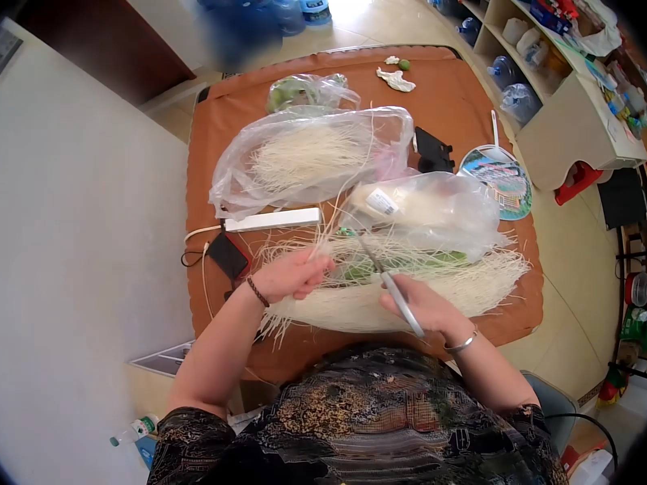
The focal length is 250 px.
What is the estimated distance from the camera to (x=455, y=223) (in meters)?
0.457

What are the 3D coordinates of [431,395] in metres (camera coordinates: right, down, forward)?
(0.120, 0.166, 0.217)

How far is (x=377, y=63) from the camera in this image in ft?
2.026

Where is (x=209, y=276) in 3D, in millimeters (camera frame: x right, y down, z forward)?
(-289, 86, 583)

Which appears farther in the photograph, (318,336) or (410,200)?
(318,336)

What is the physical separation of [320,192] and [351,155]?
0.113 meters

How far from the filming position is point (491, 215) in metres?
0.386

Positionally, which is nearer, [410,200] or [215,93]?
[410,200]

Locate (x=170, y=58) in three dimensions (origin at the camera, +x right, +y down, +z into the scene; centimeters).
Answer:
(-129.4, -161.0, 140.8)

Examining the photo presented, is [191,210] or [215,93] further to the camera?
[215,93]

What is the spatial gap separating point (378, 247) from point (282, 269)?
23.5cm

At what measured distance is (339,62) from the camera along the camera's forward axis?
621 millimetres

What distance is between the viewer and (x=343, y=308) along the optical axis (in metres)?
0.473

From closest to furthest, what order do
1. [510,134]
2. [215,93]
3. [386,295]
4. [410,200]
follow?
1. [386,295]
2. [410,200]
3. [215,93]
4. [510,134]

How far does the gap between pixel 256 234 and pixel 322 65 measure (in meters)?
0.551

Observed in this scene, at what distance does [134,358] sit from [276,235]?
30.17 inches

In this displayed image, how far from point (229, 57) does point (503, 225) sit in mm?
2646

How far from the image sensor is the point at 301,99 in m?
0.597

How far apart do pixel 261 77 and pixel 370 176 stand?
49.3 cm

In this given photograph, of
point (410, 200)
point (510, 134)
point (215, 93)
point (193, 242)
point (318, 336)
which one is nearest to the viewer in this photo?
point (410, 200)

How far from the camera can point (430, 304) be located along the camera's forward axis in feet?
1.042

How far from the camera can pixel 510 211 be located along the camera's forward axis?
1.645 ft

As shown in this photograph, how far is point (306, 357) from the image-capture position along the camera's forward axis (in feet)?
1.821
